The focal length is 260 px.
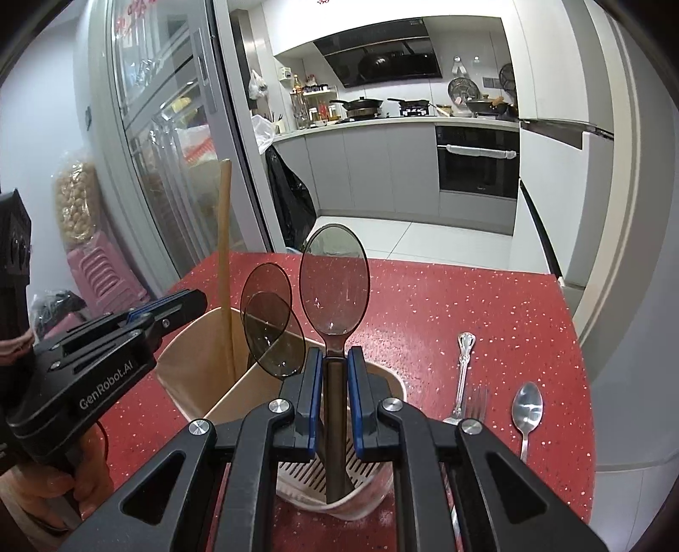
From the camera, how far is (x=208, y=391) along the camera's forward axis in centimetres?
17.1

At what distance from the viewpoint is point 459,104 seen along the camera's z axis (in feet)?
4.81

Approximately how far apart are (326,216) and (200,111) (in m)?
1.80

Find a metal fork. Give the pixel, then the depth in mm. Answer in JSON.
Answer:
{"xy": [463, 374], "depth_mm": 238}

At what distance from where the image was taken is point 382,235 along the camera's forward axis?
1.78 m

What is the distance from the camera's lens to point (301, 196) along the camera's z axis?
916mm

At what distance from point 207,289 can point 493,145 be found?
5.535 feet

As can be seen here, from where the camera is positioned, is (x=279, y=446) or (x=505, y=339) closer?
(x=279, y=446)

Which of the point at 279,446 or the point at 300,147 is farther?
the point at 300,147

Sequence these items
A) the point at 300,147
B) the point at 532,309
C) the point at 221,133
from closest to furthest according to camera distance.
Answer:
the point at 532,309, the point at 221,133, the point at 300,147

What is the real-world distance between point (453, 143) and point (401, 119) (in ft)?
1.24

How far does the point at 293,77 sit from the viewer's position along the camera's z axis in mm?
1771

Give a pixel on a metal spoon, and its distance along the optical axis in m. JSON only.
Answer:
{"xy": [526, 412], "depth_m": 0.175}

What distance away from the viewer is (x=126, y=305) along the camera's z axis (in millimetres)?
1106

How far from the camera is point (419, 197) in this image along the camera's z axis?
5.597ft

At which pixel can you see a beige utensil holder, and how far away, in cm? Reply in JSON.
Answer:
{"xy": [199, 364], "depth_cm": 17.1}

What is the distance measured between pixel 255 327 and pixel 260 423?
7.9 centimetres

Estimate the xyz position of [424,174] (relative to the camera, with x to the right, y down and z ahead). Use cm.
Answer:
(62.3, -78.5, 158.0)

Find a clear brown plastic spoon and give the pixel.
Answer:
[335,284]

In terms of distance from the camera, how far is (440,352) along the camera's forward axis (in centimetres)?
27.2

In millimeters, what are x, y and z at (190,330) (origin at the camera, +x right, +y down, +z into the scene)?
(-104, 30, 170)
